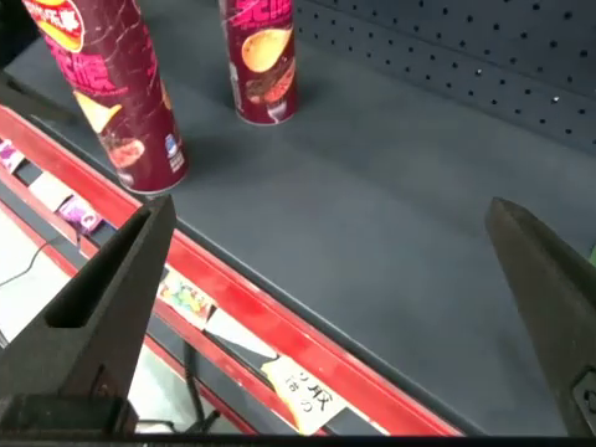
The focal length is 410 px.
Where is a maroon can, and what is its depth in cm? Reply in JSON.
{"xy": [93, 30], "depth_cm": 24.1}
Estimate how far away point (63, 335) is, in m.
0.07
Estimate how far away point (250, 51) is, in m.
0.35
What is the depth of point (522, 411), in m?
0.25
